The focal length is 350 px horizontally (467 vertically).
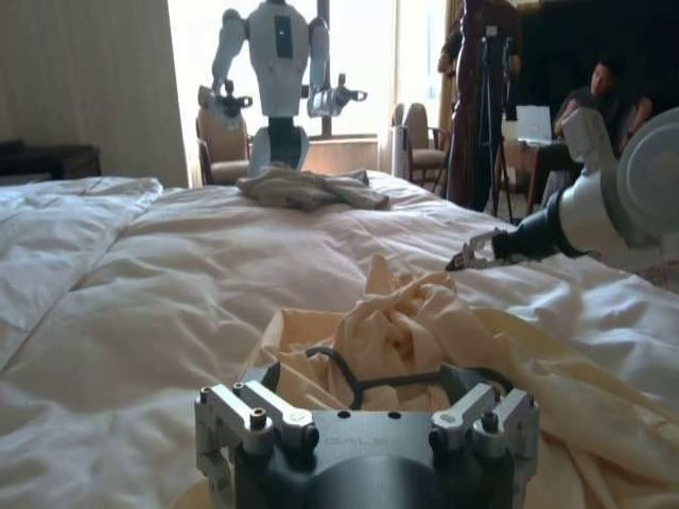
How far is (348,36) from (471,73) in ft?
11.711

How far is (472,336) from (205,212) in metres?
0.889

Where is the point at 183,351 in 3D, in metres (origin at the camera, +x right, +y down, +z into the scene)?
(-0.231, 0.100, 0.491)

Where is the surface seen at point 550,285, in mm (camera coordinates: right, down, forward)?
(374, 38, 624)

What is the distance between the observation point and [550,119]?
3.118 metres

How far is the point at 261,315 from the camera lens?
22.52 inches

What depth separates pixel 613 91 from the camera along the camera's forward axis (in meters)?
3.423

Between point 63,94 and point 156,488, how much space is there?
10.788ft

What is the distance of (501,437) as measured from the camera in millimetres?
116

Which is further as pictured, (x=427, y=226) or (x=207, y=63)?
(x=207, y=63)

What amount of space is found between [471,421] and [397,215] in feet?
2.851

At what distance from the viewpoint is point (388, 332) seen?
45.2 centimetres

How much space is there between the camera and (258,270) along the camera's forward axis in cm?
70.3

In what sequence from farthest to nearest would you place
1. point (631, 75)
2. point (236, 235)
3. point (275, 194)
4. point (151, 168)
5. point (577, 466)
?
1. point (631, 75)
2. point (151, 168)
3. point (275, 194)
4. point (236, 235)
5. point (577, 466)

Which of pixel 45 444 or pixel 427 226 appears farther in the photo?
pixel 427 226

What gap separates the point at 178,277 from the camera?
0.663 metres

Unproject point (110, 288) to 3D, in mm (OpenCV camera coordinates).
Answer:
(-410, 41, 601)

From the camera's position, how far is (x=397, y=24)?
454.1 centimetres

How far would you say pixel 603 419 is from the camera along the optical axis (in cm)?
31.6

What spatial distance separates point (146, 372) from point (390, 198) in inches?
35.92

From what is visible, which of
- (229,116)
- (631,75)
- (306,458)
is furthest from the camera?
(631,75)

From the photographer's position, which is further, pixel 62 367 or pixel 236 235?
pixel 236 235

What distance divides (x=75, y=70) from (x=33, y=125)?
44.7 cm
